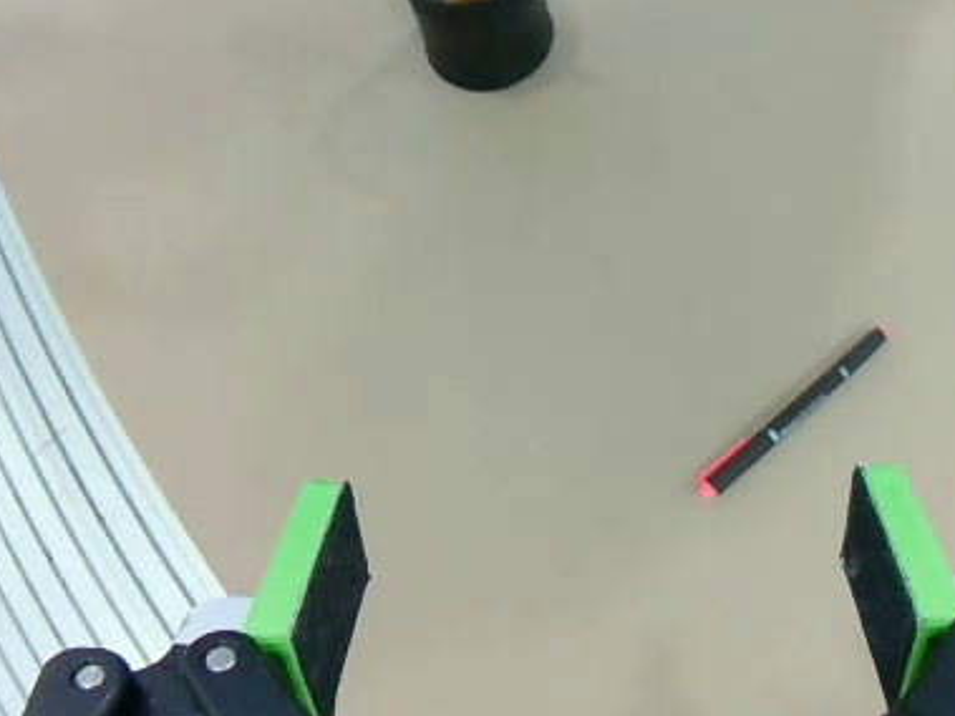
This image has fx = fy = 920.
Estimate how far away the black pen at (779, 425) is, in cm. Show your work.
True span ≈ 13.2 cm
Edges: (700, 492), (886, 336)
Apparent span = √((886 − 700)² + (492 − 336)²) = 243 px
Depth = focal length × true span ÷ apparent span = 920 × 13.2 ÷ 243 = 50.0 cm
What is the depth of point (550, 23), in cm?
54.9
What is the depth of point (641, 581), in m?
0.456
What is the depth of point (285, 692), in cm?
9.2
